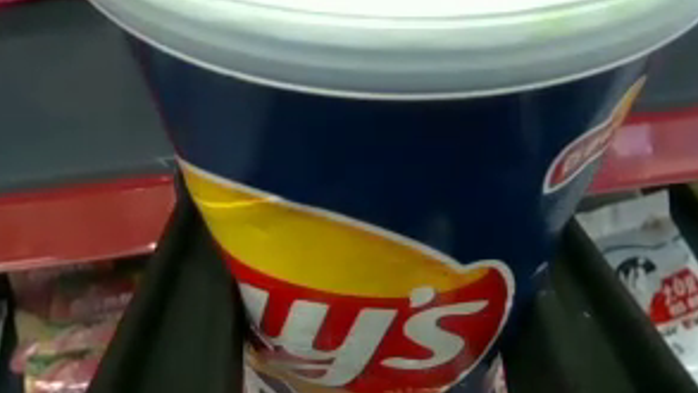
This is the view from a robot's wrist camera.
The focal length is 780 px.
Given 200 millimetres, is the spot at pixel column 539, row 210 nearer the camera than that?
(A) No
(B) Yes
Answer:
(B)
Distance of the spot at pixel column 437, row 258 from camera < 40 millimetres?
(A) No
(B) Yes
Answer:
(A)
Estimate how far from the lens the spot at pixel column 439, row 353 is.
(A) 32 millimetres
(B) 91 millimetres
(C) 152 millimetres
(D) 54 millimetres
Answer:
(B)
Find the distance between the spot at pixel column 360, row 270 and the camera.
(A) 12 millimetres
(B) 22 millimetres
(C) 41 millimetres
(D) 76 millimetres
Answer:
(D)
What's the camera depth reading for the spot at pixel column 556, row 382?
(A) 56 millimetres
(B) 84 millimetres
Answer:
(B)
